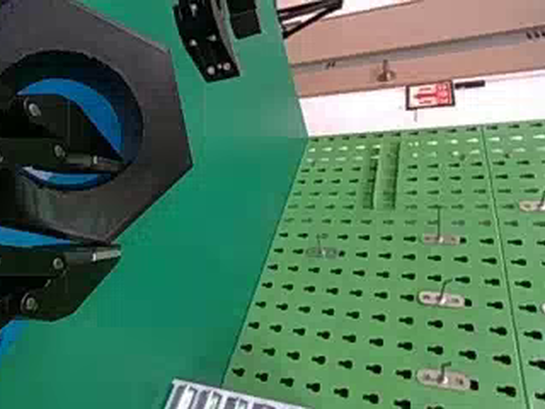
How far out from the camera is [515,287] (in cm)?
67.0

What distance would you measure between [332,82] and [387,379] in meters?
1.406

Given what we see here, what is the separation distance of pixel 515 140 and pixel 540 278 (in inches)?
16.66

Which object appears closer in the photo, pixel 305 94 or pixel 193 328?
pixel 193 328

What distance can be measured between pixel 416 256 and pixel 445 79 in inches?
41.09

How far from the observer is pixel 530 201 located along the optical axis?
31.25 inches

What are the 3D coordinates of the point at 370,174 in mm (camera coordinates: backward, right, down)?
(-998, 264, -80)

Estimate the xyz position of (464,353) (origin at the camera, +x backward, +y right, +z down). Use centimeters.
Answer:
(-61.9, 32.5, 25.3)

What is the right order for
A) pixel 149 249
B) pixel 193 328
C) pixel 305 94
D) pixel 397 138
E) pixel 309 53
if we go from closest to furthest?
pixel 149 249, pixel 193 328, pixel 397 138, pixel 305 94, pixel 309 53

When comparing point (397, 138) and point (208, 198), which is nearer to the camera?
point (208, 198)

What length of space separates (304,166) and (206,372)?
2.131ft

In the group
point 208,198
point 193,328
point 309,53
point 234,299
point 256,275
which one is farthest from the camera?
point 309,53

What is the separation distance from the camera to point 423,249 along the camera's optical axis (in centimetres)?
78.2

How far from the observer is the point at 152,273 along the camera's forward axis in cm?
51.8

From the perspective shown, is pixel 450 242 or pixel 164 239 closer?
pixel 164 239

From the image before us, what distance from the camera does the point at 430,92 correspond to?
1429mm

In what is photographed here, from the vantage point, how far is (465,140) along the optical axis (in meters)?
0.990

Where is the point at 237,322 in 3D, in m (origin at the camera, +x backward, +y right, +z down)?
(-0.749, -0.071, 0.242)

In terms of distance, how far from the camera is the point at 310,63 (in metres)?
1.938

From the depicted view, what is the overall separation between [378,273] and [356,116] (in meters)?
0.846

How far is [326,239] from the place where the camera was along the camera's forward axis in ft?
2.876

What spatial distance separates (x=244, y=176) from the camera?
2.572 feet

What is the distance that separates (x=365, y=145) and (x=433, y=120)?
0.383 m
